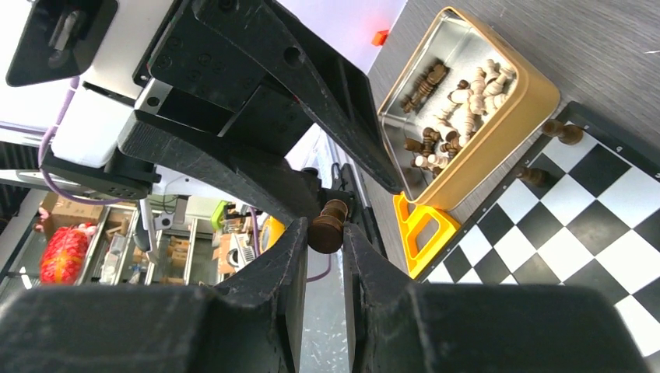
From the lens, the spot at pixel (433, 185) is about 36.8 cm away.
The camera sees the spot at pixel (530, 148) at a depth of 31.4 cm.
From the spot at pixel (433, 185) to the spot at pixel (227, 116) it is 25.3 cm.
